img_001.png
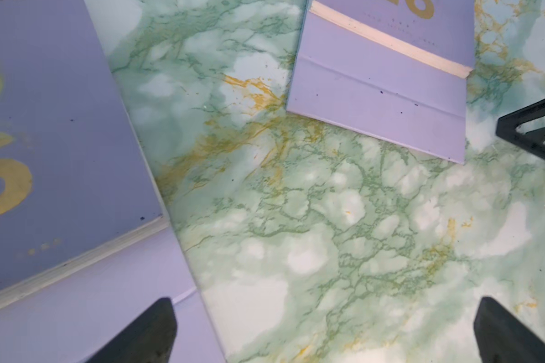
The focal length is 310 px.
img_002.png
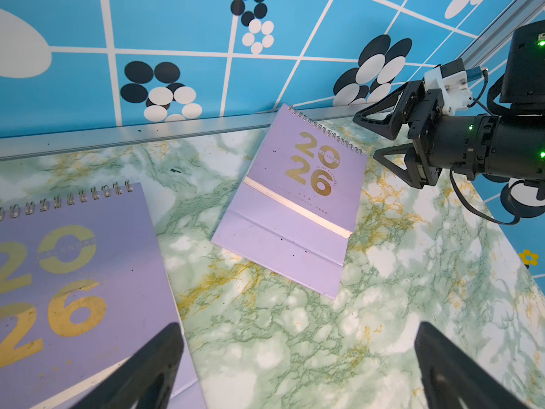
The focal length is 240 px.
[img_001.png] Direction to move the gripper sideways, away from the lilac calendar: left.
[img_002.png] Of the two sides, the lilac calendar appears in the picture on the left.
